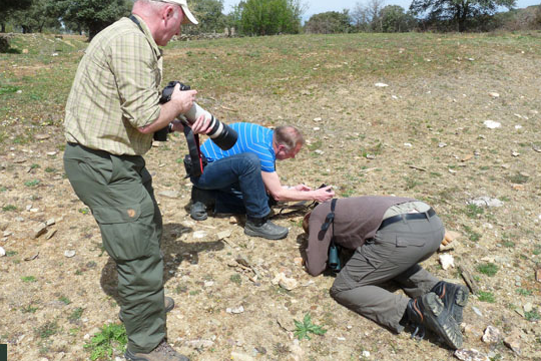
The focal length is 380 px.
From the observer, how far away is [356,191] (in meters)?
4.50

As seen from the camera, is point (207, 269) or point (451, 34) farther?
point (451, 34)

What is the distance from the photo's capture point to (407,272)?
9.77 feet

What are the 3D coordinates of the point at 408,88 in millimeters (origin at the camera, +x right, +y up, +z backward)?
(2976, 1981, -8220)

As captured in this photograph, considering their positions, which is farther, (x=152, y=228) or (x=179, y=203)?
(x=179, y=203)

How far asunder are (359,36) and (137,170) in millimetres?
14780

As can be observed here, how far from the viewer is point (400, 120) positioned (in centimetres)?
678

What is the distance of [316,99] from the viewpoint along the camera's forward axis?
773 centimetres

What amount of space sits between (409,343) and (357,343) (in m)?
0.35

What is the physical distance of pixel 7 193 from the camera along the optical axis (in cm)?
424

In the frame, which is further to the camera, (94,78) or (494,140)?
(494,140)

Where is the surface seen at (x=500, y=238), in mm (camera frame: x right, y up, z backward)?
(2198, -550, -3652)

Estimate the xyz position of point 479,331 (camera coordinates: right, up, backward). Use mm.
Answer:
(1456, -1050, -2674)

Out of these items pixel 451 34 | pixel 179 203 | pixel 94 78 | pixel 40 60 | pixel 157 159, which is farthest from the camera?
pixel 451 34

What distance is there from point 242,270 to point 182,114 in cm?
162

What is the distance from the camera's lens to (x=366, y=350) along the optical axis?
8.28 feet

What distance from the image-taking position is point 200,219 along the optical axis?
393 centimetres

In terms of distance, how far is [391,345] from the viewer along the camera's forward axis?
8.41ft

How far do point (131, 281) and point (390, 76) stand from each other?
828 centimetres

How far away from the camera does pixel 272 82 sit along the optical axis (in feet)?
28.4

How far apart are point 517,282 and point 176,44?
1307 cm

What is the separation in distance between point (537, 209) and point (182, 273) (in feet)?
12.3

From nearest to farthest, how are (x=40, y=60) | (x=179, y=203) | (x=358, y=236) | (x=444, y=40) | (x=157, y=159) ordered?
(x=358, y=236) < (x=179, y=203) < (x=157, y=159) < (x=40, y=60) < (x=444, y=40)
